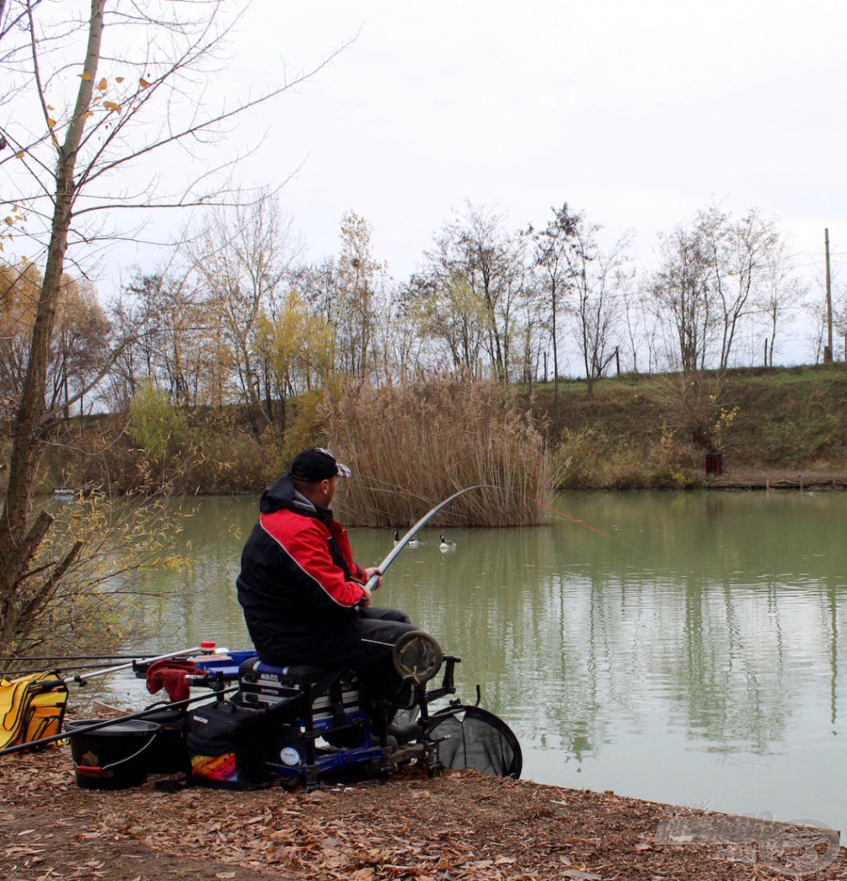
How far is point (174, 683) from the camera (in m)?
4.082
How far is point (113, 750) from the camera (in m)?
3.693
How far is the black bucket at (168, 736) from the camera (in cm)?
387.9
